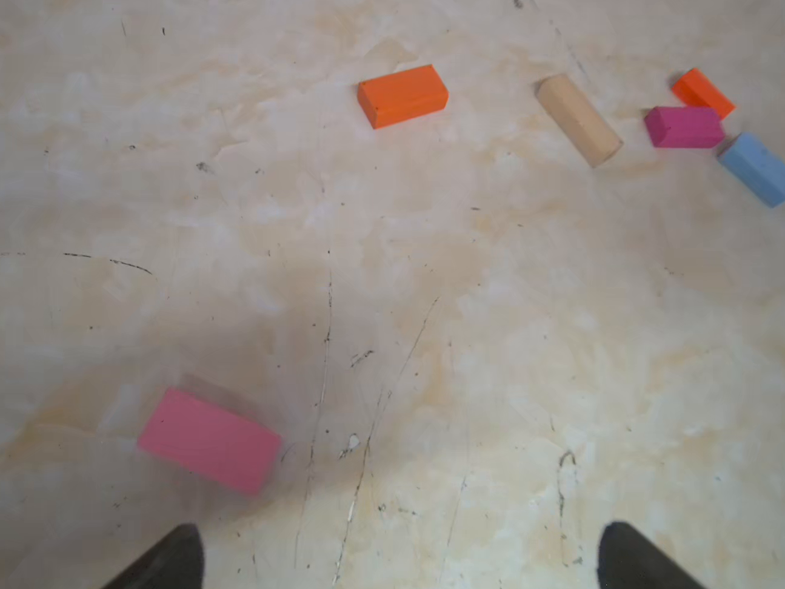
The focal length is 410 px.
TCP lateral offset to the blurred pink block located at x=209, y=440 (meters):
0.093 left
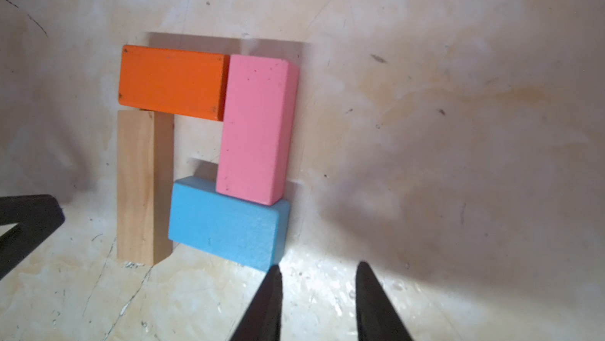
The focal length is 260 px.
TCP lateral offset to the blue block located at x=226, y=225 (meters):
0.042 left
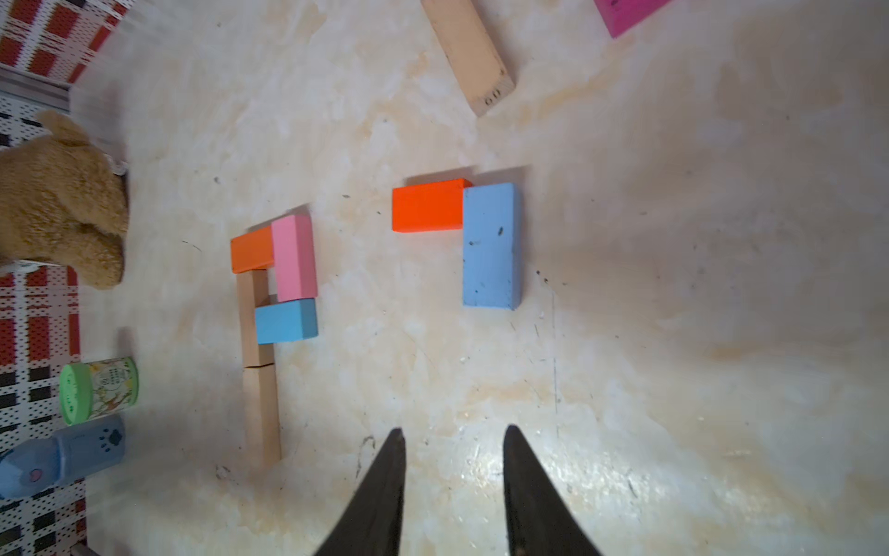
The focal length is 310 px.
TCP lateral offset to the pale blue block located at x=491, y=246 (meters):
0.022 right
